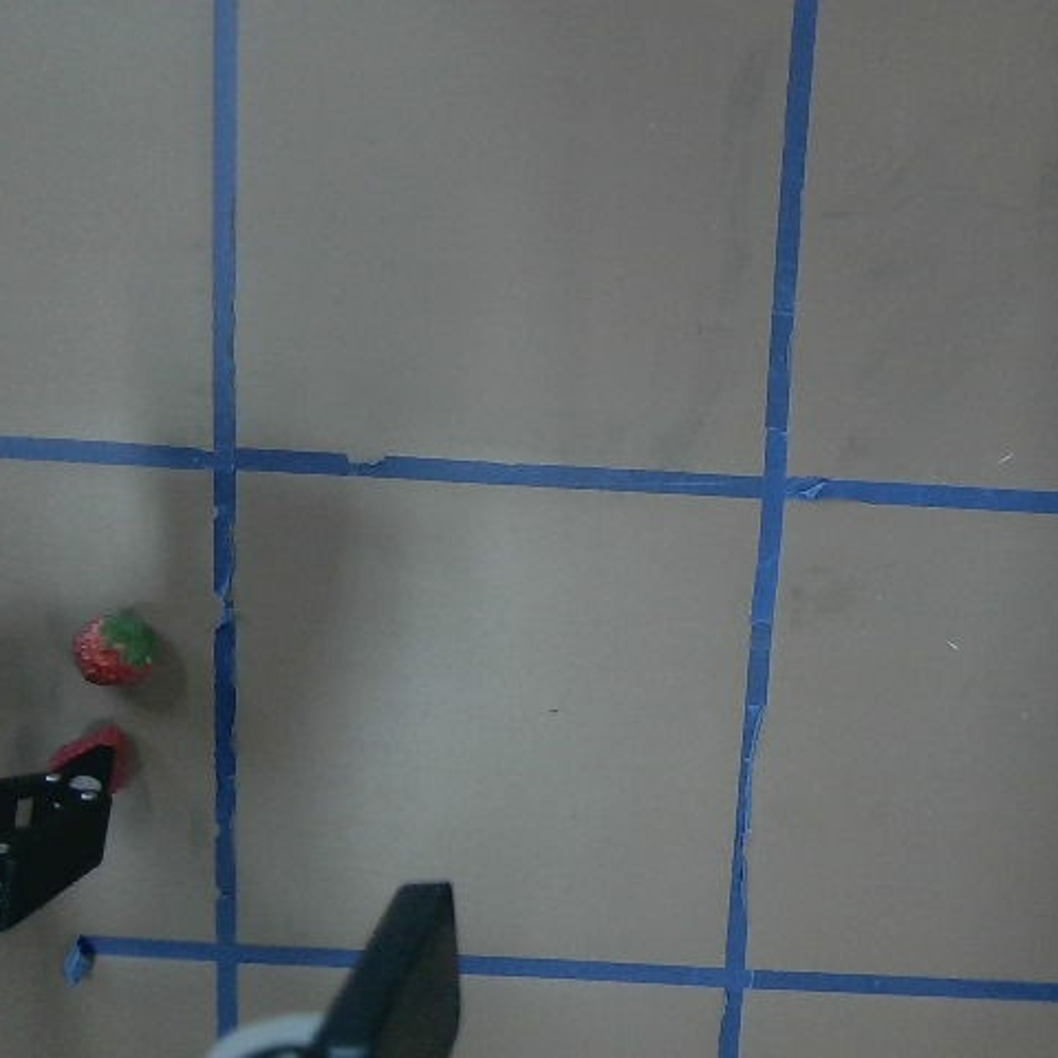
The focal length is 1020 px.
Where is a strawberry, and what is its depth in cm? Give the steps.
Pixel: (115, 649)
Opposite edges: (114, 616), (114, 684)
Size in the image = 684 - 616 = 68 px
Real size ~ 2.9 cm
Depth = focal length * real size / size in the image = 1020 * 2.9 / 68 = 43.5 cm
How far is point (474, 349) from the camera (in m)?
0.45
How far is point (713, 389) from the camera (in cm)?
45.0
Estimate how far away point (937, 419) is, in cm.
45.3
